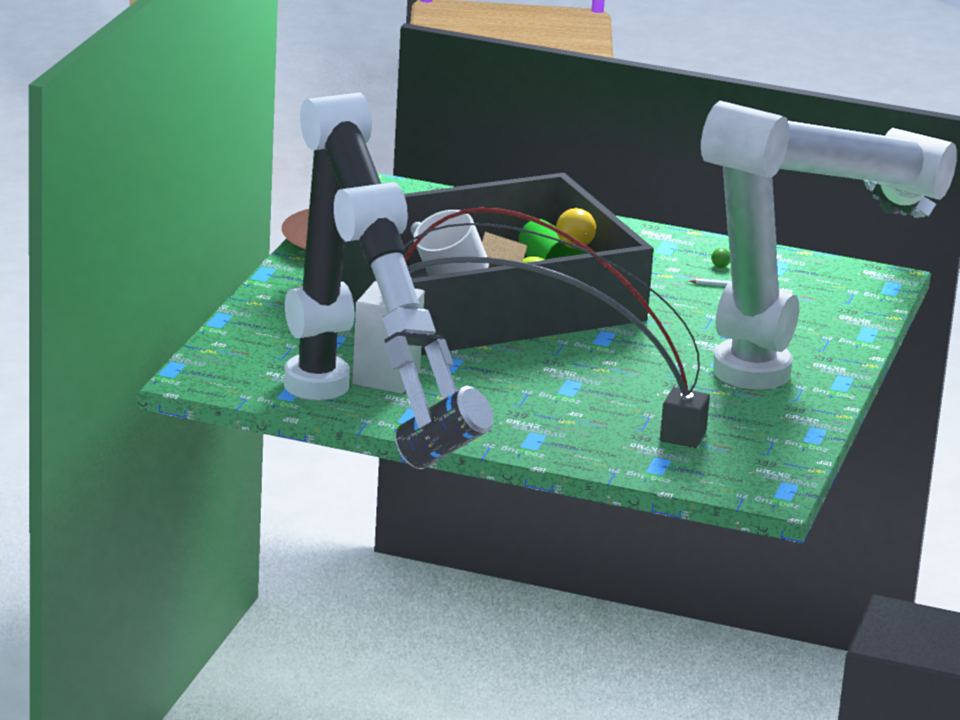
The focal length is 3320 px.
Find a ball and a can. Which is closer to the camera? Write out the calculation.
Ball: at (720, 257), depth ~ 515.2 cm
Can: at (445, 428), depth ~ 429.0 cm
Compare the depths: 429.0 < 515.2
Closer: can
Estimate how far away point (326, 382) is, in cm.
466.3
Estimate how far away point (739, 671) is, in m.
5.731
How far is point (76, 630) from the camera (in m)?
5.024
